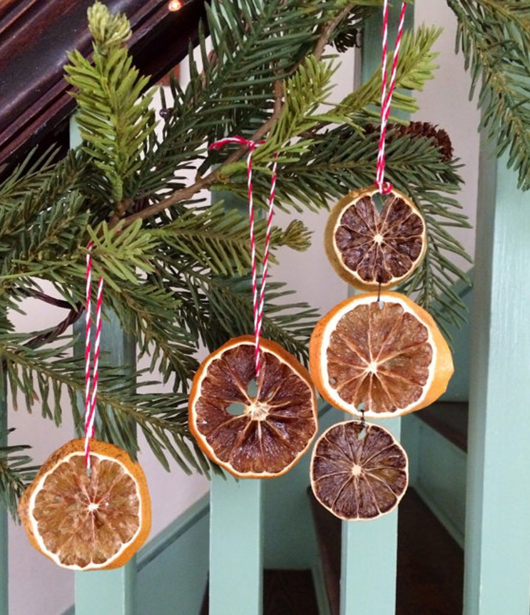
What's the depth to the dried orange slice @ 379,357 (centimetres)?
43.3 centimetres

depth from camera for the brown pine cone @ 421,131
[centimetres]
51.7 centimetres

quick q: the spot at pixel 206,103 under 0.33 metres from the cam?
no

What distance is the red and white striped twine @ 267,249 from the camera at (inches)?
17.6 inches

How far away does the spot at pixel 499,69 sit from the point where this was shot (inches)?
18.2 inches

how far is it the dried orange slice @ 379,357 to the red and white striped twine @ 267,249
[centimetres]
7.7 centimetres

